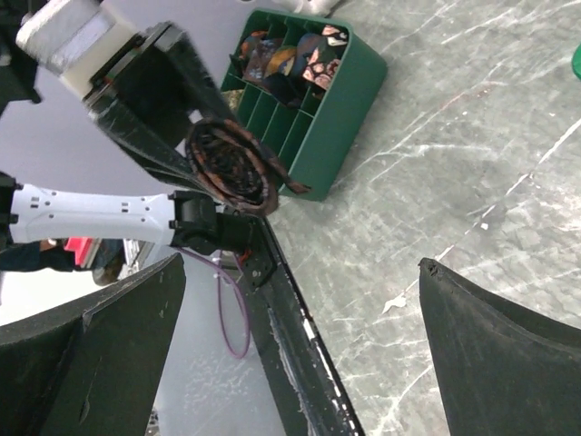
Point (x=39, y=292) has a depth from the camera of 271cm.
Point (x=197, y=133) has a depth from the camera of 30cm.
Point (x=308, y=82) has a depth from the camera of 53cm.
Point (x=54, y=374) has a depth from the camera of 8cm.
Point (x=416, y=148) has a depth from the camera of 46cm.
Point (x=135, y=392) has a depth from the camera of 11cm.
